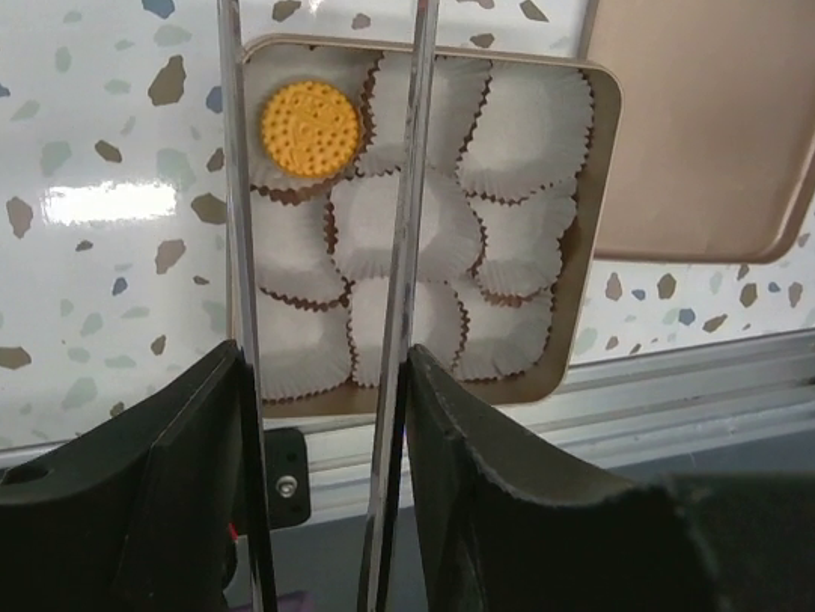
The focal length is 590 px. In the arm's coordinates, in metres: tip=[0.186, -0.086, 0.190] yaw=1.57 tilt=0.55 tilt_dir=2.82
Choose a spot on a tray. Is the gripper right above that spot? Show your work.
Tray: at (710, 27)
Where the gripper would land: (275, 204)
Gap right in the picture ≈ 0.253 m
Gap up in the picture ≈ 0.090 m
Picture right, in the arm's axes = (cos(yaw), sin(yaw)) = (cos(1.57), sin(1.57)) = (0.001, 1.000)
Picture up, in the arm's axes = (-sin(yaw), cos(yaw)) = (-1.000, 0.001)
Move = gap right × picture right + gap up × picture up = 0.253 × (0.001, 1.000) + 0.090 × (-1.000, 0.001) = (-0.090, 0.253) m
Target = tip + move = (0.186, -0.086) + (-0.090, 0.253) = (0.096, 0.167) m
Length of the move = √((-0.090)² + 0.253²) = 0.269 m
Lined up (within 0.02 m)? 0.269 ≥ 0.02, so no
